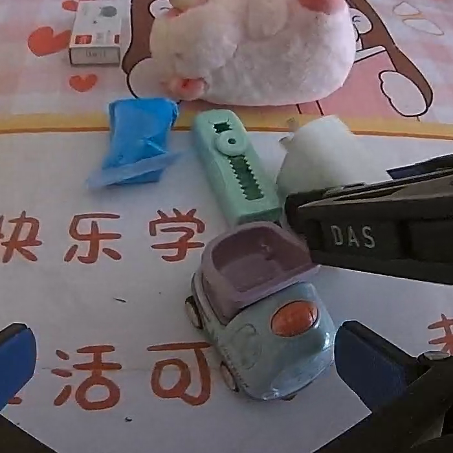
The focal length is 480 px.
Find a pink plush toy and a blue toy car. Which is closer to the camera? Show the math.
Pink plush toy: pixel (255, 40), depth ≈ 21.8 cm
Blue toy car: pixel (273, 332), depth ≈ 15.0 cm
Compare the depths: 15.0 < 21.8
Closer: blue toy car
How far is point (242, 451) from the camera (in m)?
0.163
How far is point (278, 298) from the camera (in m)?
0.155
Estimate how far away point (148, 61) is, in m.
0.283
